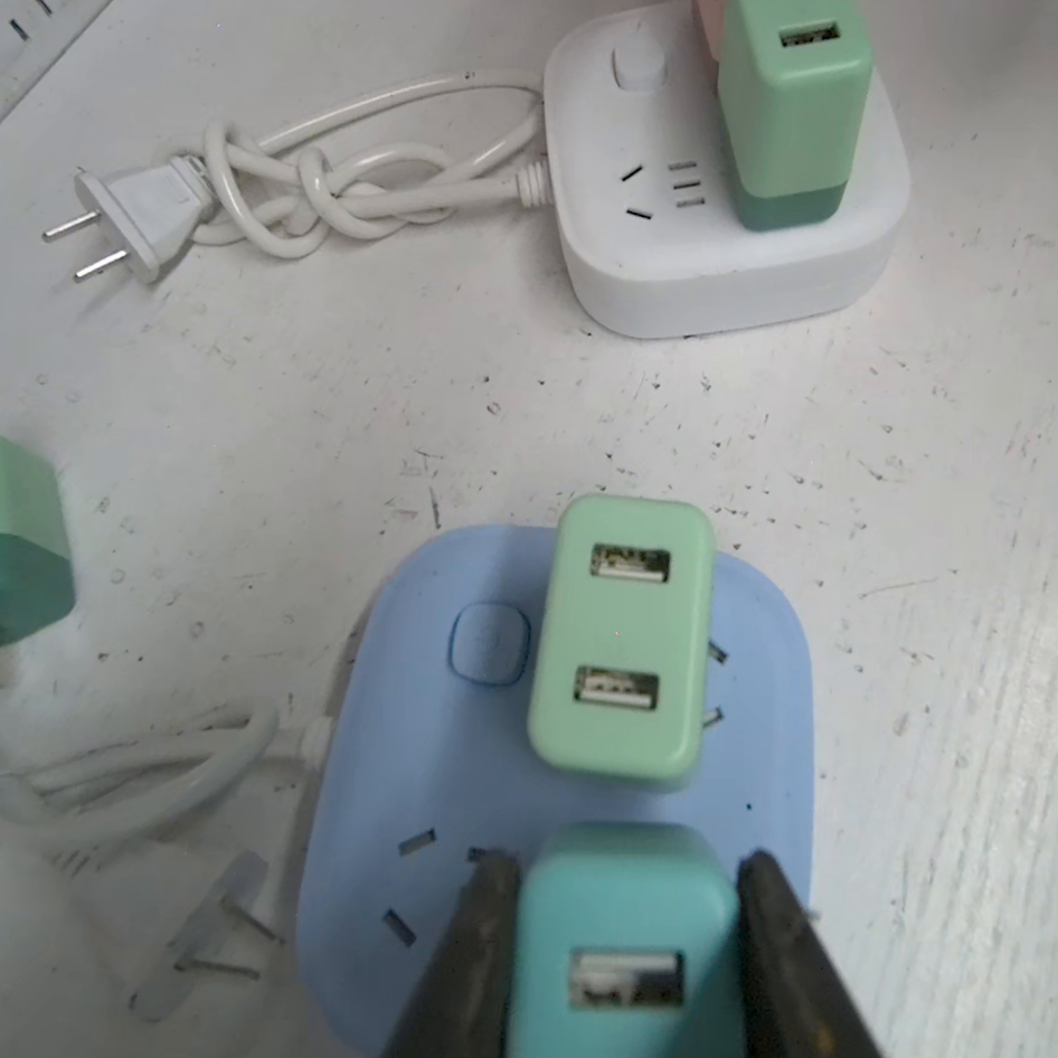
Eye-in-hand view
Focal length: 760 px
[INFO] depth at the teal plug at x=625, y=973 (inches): 3.2
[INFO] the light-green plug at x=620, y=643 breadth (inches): 1.0
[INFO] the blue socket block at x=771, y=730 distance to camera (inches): 6.0
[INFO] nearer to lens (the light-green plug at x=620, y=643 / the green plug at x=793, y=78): light-green plug
